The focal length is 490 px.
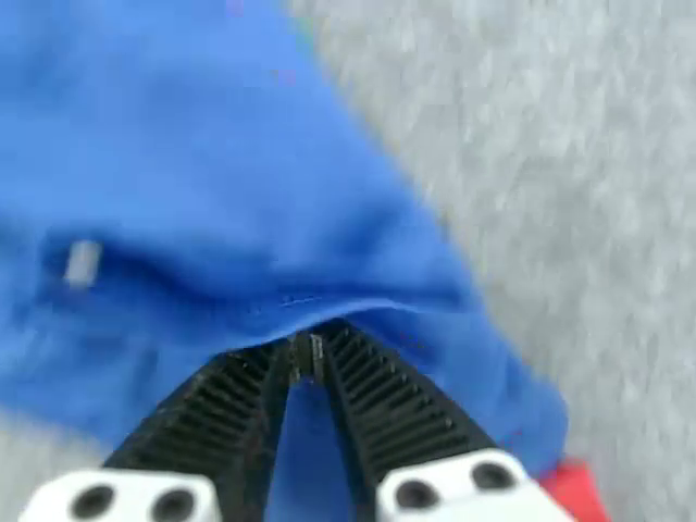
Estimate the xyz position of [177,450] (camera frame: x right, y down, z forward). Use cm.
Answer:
(-2.8, 3.3, 8.4)

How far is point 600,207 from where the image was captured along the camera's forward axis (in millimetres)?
161

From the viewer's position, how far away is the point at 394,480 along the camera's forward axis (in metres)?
0.075

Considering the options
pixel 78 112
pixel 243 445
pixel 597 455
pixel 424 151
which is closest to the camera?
pixel 243 445

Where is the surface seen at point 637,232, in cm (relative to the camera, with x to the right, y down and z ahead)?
(9.9, -0.7, 16.6)

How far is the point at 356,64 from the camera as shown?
13.5 centimetres

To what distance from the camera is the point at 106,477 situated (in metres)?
0.075

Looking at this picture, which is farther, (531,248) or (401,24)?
(531,248)

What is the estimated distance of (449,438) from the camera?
8.7 centimetres

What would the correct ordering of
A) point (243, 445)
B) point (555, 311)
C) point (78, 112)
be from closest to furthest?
1. point (243, 445)
2. point (78, 112)
3. point (555, 311)

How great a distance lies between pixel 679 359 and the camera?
0.189m

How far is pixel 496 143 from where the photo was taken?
5.83 inches

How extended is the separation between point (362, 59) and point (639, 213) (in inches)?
4.14

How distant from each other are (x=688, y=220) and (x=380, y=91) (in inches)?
4.57

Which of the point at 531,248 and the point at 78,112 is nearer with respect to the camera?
the point at 78,112

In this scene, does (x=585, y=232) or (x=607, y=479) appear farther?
(x=607, y=479)

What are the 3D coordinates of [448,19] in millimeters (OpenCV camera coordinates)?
(29, -64, 134)

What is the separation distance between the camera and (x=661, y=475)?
0.688 ft

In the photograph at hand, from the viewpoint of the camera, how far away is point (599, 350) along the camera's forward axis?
181 mm

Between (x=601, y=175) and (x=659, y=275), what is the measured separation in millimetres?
47

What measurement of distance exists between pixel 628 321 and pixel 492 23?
0.115m

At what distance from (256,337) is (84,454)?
89 millimetres

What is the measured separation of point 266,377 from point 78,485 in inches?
1.55
